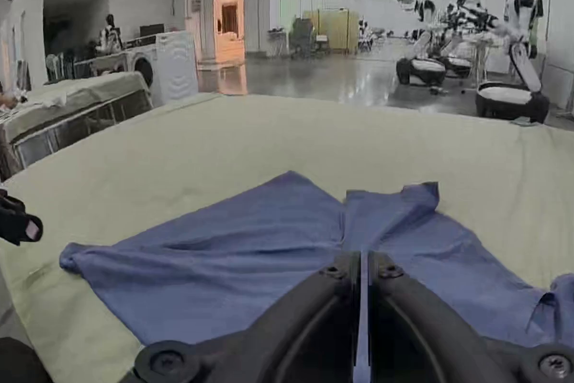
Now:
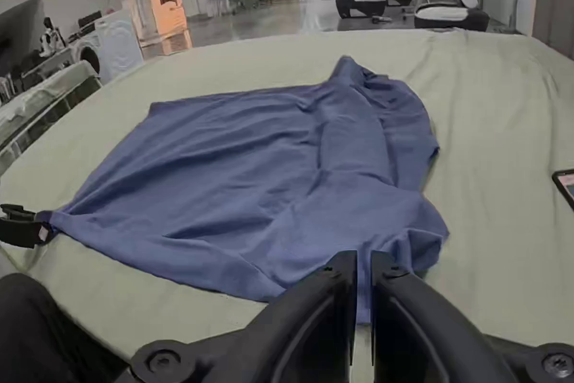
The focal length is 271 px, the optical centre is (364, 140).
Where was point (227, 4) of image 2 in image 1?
[287, 47]
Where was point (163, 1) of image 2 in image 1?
[226, 30]
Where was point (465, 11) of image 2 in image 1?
[528, 94]
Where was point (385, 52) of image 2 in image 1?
[479, 152]
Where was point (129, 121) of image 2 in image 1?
[177, 178]
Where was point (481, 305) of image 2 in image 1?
out of view
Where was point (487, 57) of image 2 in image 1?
out of view
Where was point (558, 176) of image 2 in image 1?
out of view
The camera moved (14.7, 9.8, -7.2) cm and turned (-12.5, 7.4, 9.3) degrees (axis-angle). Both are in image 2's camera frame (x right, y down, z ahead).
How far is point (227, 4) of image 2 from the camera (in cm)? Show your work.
Same point in image 1: (287, 47)
Lens distortion: too large to triangulate
Estimated depth: about 581.0 cm
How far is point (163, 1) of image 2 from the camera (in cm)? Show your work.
Same point in image 1: (226, 30)
Lens distortion: too large to triangulate
Estimated depth: about 541.5 cm
